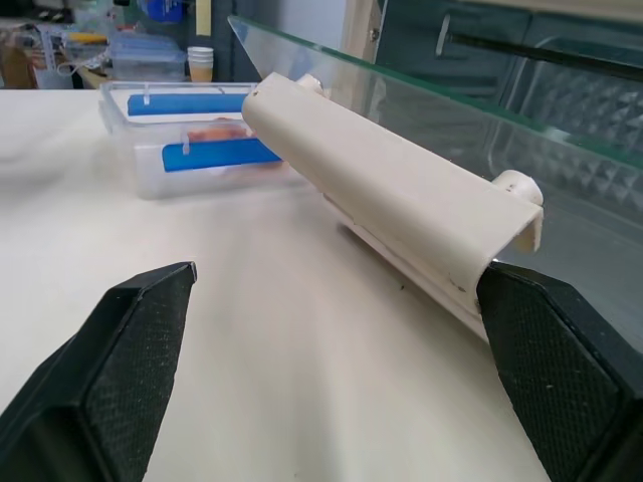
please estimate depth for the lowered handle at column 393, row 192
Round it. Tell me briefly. Depth: 11 centimetres.
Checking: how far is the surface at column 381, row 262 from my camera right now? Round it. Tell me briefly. It's about 30 centimetres away.
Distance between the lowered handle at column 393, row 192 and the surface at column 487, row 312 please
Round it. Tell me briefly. Approximately 4 centimetres.
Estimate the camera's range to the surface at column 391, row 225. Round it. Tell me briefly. Roughly 11 centimetres from the viewpoint.
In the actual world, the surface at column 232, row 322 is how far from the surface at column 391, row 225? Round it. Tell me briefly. My estimate is 15 centimetres.
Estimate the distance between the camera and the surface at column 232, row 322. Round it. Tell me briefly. 23 centimetres from the camera.
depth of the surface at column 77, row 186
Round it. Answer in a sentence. The camera is 35 centimetres from the surface at column 77, row 186.
